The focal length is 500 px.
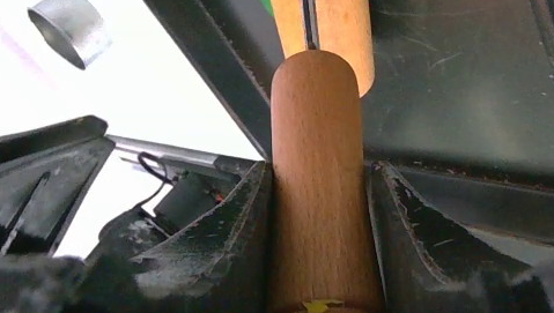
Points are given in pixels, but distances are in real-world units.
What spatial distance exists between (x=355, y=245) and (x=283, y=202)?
0.02m

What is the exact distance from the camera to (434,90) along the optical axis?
0.23 m

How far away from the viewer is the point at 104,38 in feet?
1.49

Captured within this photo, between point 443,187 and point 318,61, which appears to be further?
point 443,187

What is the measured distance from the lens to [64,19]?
428 millimetres

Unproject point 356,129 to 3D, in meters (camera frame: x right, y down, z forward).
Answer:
(0.022, -0.007, 0.137)

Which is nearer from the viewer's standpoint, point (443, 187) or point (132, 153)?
point (443, 187)

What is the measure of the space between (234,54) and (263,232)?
9.17 inches

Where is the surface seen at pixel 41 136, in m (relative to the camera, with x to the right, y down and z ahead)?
(-0.137, -0.012, 0.306)

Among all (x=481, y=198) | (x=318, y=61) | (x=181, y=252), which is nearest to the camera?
(x=181, y=252)

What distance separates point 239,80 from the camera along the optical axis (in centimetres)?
34.8

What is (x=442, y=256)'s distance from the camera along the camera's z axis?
0.08 metres

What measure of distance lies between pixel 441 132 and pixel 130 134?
518 millimetres

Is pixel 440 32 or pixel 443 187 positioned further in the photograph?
pixel 443 187

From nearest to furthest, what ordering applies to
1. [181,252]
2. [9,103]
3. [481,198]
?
[181,252], [481,198], [9,103]

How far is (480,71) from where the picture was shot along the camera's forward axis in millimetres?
204

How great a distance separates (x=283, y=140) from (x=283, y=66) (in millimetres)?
29

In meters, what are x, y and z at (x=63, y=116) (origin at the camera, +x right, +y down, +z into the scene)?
(-0.326, -0.064, 0.799)

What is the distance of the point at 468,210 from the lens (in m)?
0.27

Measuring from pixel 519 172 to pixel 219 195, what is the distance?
1.276ft

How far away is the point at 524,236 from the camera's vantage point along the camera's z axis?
9.52 inches

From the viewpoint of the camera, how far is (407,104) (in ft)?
0.84

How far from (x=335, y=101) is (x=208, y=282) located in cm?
7.6
